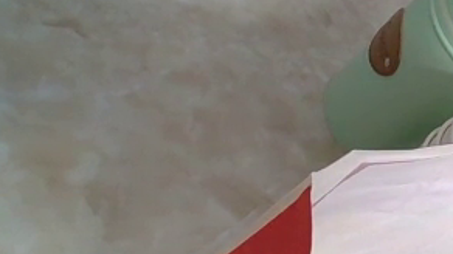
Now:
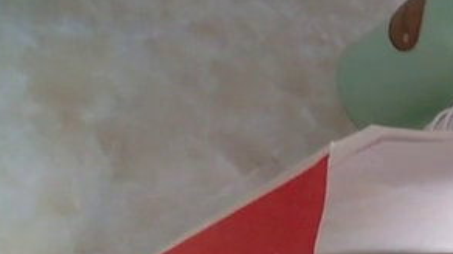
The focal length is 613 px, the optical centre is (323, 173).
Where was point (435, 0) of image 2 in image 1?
[411, 22]
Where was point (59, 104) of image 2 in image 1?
[44, 169]
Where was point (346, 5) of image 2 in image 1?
[324, 37]
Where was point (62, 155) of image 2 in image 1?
[51, 221]
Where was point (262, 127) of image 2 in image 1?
[253, 169]
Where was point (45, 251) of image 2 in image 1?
out of view
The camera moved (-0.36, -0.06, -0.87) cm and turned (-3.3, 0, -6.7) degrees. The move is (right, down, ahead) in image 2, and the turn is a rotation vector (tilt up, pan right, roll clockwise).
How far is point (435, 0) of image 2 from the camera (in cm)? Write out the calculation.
Same point in image 1: (411, 22)
Lens distortion: small
Corrected for the turn = (411, 22) rotated by (3.3, 0, 6.7) degrees = (432, -4)
Disparity in y = -4 - 0 = -4 px, too small to triangulate
Estimated depth ≈ 42.0 cm
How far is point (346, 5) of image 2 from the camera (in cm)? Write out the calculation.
Same point in image 1: (324, 37)
Lens distortion: small
Corrected for the turn = (324, 37) rotated by (3.3, 0, 6.7) degrees = (342, 1)
Disparity in x = 342 - 346 = -4 px, too small to triangulate
Estimated depth ≈ 53.7 cm
